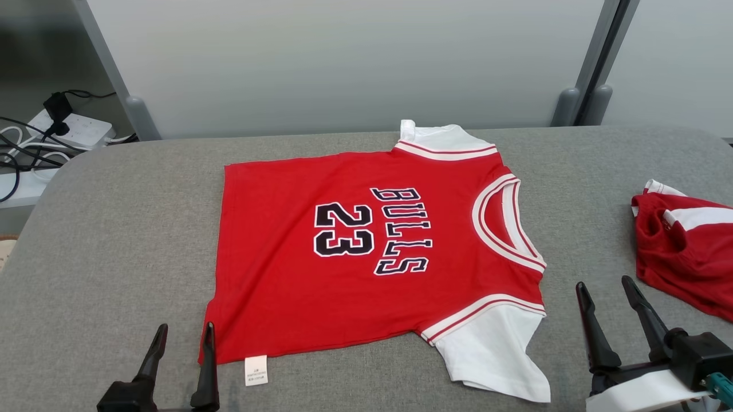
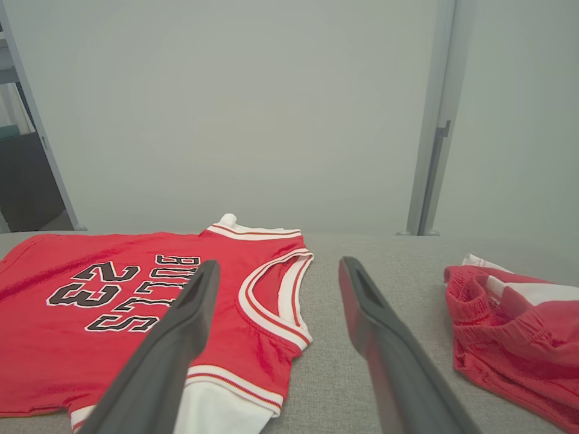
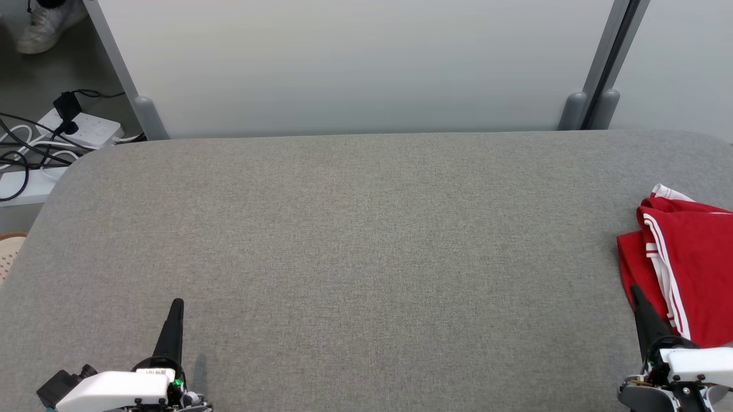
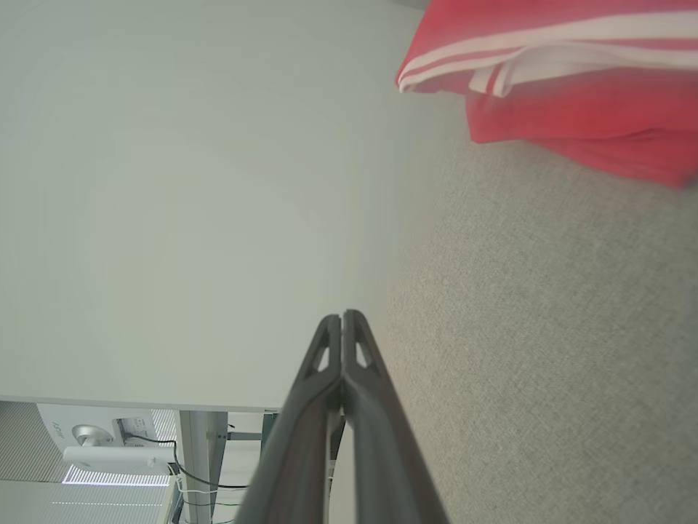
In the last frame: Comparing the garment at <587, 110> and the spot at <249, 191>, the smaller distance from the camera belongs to the garment at <587, 110>.
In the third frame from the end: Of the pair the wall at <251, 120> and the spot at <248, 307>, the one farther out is the wall at <251, 120>.
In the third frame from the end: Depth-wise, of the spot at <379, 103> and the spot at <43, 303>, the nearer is the spot at <43, 303>.
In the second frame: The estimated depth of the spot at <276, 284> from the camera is thirty-three centimetres.
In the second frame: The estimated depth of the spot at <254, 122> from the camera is sixty-seven centimetres.
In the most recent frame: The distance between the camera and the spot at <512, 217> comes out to twenty centimetres.
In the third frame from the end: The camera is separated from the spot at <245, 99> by sixty-six centimetres.
